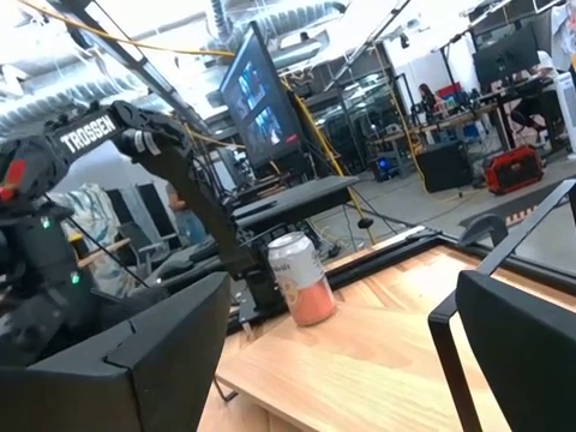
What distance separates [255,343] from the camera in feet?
1.83

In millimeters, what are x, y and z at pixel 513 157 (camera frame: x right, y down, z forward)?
(2091, -541, 3465)

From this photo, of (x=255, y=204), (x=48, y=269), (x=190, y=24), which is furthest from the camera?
(x=190, y=24)

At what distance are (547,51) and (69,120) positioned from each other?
4873 millimetres

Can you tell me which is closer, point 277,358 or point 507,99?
point 277,358

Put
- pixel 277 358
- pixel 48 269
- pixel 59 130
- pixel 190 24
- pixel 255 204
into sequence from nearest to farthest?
pixel 48 269 → pixel 59 130 → pixel 277 358 → pixel 255 204 → pixel 190 24

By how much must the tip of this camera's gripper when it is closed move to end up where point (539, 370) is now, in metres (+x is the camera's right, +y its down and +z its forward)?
(0.030, 0.010, -0.039)

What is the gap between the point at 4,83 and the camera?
3.86 metres

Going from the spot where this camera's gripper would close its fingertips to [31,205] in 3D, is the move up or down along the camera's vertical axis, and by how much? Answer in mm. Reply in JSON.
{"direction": "up", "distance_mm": 29}

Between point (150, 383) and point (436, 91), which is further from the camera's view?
point (436, 91)

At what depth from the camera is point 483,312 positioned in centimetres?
8.9

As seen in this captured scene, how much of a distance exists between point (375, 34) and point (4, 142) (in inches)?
206.53

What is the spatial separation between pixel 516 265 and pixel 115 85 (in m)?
4.56

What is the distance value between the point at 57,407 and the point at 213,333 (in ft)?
0.15

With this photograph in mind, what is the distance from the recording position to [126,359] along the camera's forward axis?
62mm

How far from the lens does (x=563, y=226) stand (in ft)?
7.95

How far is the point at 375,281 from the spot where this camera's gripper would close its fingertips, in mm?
629

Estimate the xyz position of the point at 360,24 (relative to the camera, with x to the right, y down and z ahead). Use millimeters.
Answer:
(932, -2442, 4894)

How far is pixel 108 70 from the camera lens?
164.73 inches

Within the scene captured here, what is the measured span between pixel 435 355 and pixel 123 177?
181.51 inches

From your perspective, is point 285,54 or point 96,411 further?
point 285,54

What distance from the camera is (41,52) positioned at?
3.79 metres

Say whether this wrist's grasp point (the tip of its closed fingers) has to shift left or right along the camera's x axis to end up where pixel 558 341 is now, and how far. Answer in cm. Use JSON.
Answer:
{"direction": "right", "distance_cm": 3.0}

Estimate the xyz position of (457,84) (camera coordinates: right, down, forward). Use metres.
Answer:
(2.131, -1.646, 4.726)

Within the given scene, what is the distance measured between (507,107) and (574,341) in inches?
191.98

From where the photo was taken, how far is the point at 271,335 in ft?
1.86

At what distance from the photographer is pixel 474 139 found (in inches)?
183.23
